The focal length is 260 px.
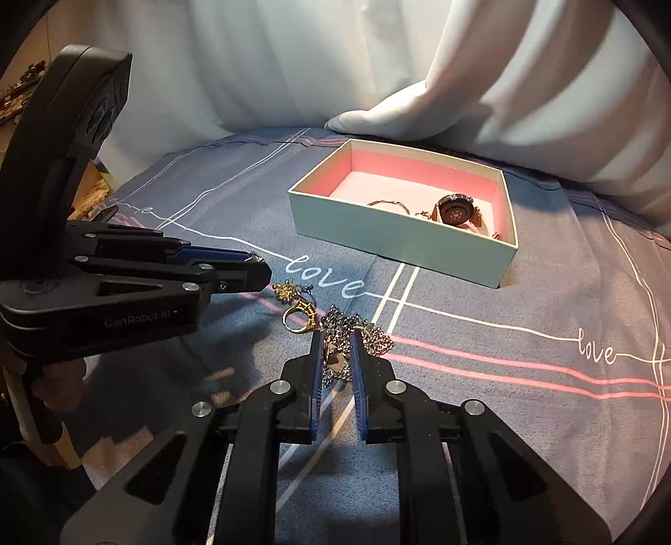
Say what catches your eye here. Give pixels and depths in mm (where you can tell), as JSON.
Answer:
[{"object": "gold ring", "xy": [300, 317]}, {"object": "chain", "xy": [375, 338]}, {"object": "gold heart pendant", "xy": [335, 363], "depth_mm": 156}]

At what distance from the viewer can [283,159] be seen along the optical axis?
0.413 meters

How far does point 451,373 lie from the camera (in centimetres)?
14.2

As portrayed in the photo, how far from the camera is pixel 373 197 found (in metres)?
0.292

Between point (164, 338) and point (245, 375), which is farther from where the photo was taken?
point (245, 375)

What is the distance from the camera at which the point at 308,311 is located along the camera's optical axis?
0.184m

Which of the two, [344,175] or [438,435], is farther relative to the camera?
[344,175]

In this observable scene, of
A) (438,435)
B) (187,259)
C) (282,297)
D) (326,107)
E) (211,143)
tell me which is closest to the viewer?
(438,435)

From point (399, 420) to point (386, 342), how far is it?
103mm

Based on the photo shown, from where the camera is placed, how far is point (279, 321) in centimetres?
17.9

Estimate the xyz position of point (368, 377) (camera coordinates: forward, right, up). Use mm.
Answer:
(85, 12, -37)

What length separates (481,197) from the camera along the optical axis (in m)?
0.278

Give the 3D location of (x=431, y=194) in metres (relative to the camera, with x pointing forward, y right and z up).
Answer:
(0.291, 0.118, 0.094)

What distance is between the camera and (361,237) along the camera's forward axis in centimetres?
22.1

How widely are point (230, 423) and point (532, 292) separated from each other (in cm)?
23.2

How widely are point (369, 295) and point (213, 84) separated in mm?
609

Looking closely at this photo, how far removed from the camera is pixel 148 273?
8.5cm

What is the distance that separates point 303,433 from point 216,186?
39.5 cm
